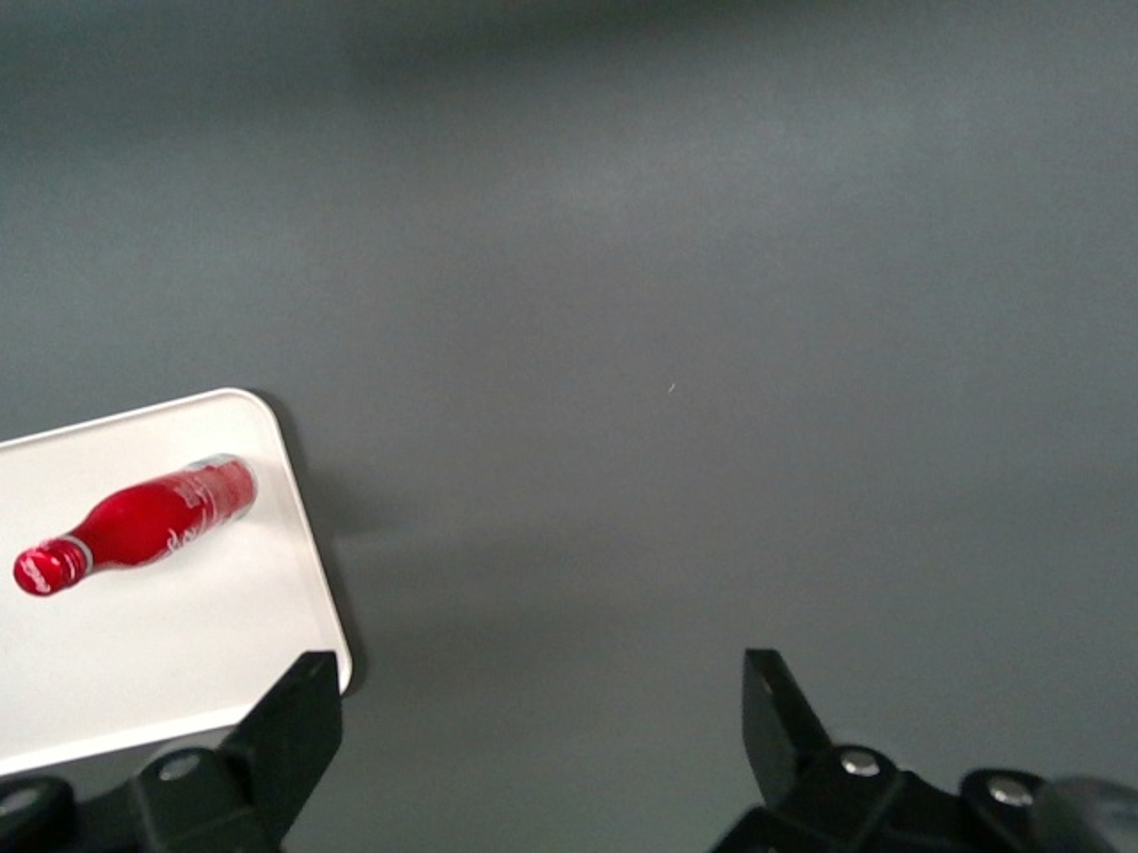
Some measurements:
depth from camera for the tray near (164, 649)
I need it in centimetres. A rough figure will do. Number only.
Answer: 56
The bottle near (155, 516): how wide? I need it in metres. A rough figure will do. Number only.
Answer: 0.05
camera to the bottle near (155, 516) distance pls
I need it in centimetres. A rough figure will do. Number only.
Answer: 43
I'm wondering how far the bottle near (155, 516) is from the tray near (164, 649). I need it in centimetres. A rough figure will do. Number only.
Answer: 20
